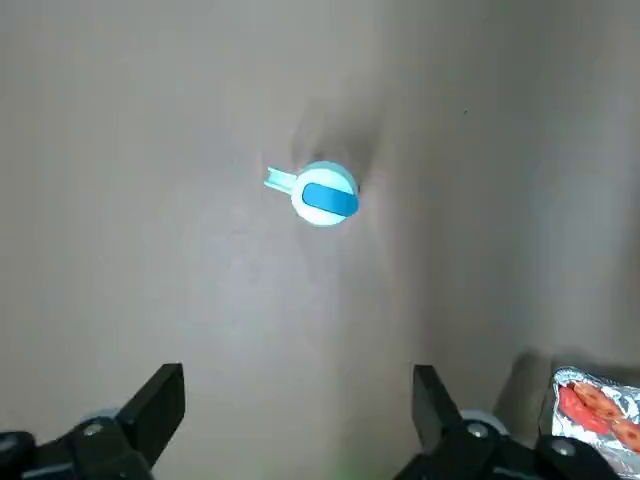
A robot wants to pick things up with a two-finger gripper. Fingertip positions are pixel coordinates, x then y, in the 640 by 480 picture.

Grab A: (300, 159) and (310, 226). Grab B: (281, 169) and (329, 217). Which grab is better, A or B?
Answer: A

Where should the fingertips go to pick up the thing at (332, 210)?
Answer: [[286, 176], [367, 207]]

